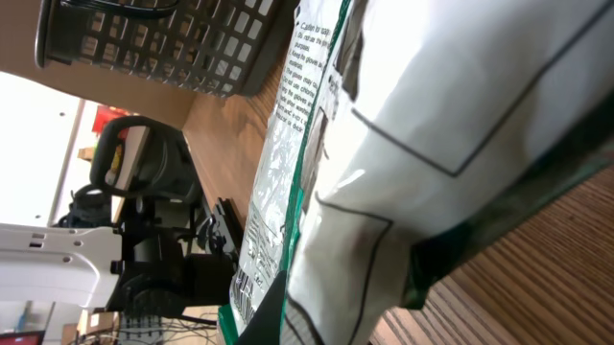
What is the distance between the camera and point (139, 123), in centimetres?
165.5 cm

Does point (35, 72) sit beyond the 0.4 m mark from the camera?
yes

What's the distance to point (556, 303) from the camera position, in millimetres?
170 mm

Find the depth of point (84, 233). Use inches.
12.4 in

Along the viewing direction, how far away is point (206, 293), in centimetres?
33.8 cm

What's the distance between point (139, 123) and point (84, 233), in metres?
1.528 m

